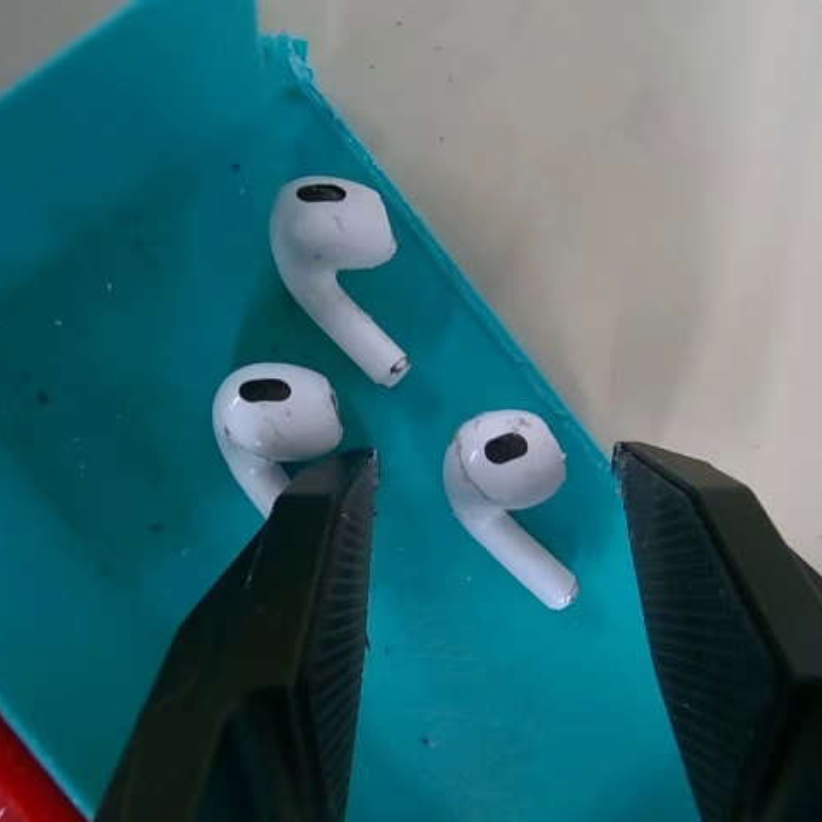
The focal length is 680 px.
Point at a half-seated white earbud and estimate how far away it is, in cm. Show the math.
Position in the image: (329, 223)
Endpoints: (326, 177), (345, 352)
Apparent size = sqrt((345 - 326)**2 + (352 - 177)**2) = 176 px
Real size ~ 2.7 cm
Distance = focal length * real size / apparent size = 680 * 2.7 / 176 = 10.4 cm
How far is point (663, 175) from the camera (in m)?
0.124
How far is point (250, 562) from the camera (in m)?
0.068
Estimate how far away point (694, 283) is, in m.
0.123
